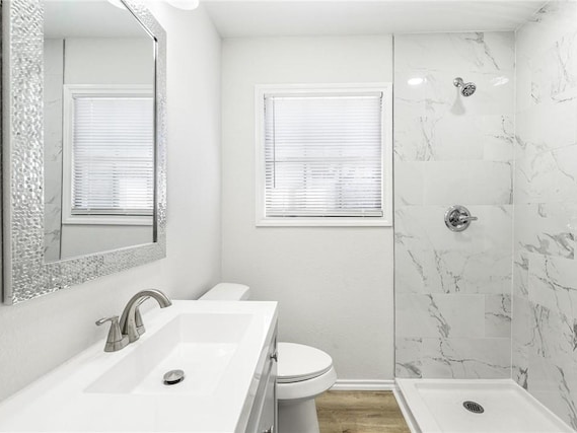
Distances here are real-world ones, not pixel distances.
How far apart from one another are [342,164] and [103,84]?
5.14 ft

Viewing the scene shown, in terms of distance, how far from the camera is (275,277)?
89.8 inches

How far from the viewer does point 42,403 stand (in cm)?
69

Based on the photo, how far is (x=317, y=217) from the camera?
2.27m

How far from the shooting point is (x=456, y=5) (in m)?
1.91

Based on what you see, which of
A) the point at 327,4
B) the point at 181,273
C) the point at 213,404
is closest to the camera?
the point at 213,404

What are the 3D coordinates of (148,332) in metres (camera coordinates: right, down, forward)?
(-0.45, 0.37, 1.07)

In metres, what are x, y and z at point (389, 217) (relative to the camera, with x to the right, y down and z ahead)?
(0.70, 0.01, 2.21)

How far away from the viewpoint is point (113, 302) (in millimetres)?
1064

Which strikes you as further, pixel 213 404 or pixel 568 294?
pixel 568 294

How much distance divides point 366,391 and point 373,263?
0.88 metres

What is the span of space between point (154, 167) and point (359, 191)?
1.41m

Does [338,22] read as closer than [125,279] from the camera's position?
No

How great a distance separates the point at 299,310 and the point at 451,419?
43.4 inches

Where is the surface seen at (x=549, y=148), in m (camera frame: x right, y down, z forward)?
(1.54, -0.40, 1.87)

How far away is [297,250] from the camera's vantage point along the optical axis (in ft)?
7.45

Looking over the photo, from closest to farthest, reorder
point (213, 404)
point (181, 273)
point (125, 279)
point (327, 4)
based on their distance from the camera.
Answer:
point (213, 404)
point (125, 279)
point (181, 273)
point (327, 4)

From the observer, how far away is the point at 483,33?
7.10 feet

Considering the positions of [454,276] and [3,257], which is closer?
[3,257]

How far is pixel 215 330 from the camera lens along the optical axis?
1.20 m

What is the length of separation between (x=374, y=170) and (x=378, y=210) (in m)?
0.28

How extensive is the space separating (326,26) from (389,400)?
248 cm

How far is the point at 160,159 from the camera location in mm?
1335
